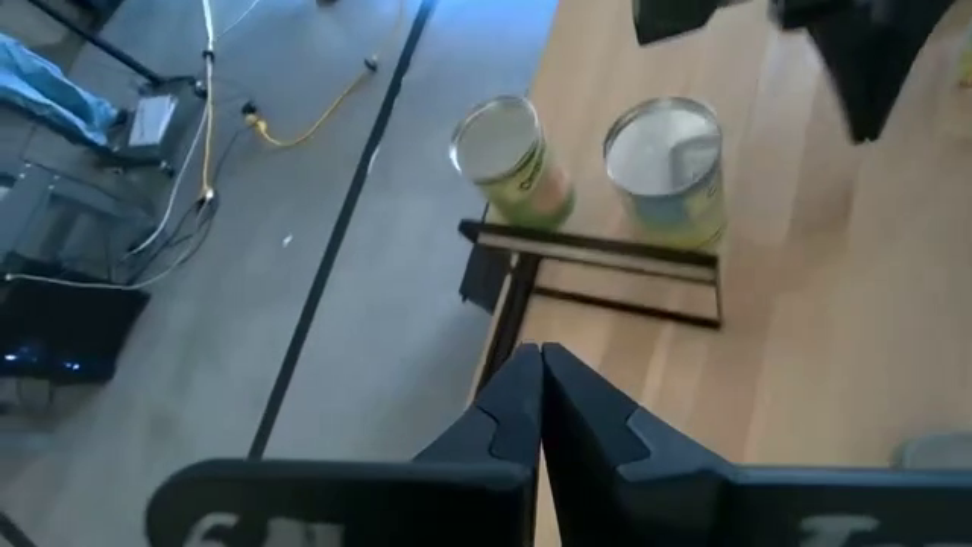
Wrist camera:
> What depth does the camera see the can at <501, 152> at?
34.1 cm
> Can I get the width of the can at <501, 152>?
5.8 cm
